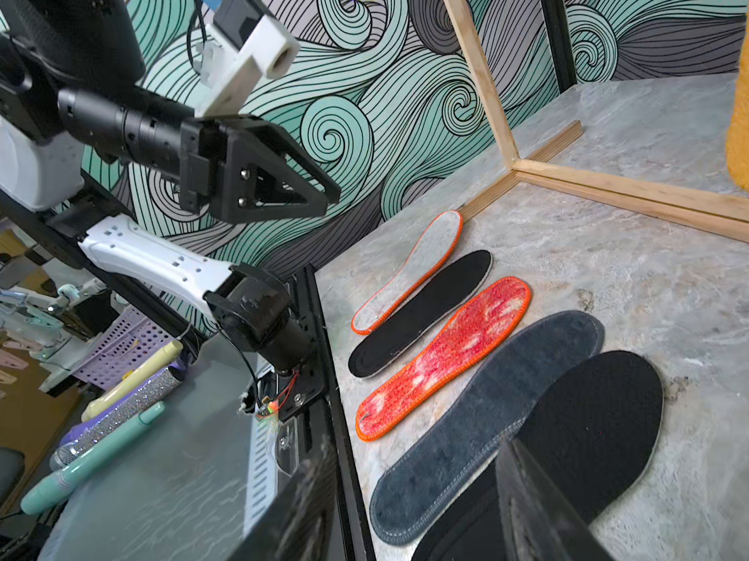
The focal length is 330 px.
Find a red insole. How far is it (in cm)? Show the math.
Position in the image: (482, 324)
Opposite edges: (358, 434), (526, 284)
Size in the image = √((526 − 358)² + (434 − 284)²) = 225 px
Actual size ≈ 24.4 cm
Depth = focal length × actual size / size in the image = 330 × 24.4 / 225 = 35.8 cm
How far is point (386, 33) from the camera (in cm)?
66.1
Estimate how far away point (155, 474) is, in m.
0.51
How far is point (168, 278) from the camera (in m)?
0.42
